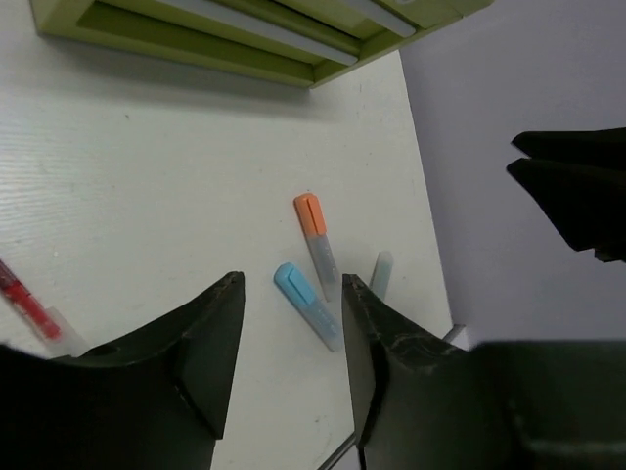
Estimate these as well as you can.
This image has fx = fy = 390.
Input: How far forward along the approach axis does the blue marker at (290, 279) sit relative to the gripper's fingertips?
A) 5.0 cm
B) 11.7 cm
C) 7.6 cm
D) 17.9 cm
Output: B) 11.7 cm
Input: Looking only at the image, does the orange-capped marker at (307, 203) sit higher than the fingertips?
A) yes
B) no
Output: A) yes
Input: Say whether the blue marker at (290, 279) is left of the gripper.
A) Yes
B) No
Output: A) Yes
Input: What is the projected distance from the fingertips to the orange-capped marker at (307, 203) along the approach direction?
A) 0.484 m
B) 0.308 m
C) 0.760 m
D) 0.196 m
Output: D) 0.196 m
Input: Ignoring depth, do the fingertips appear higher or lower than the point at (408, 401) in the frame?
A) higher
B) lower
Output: A) higher
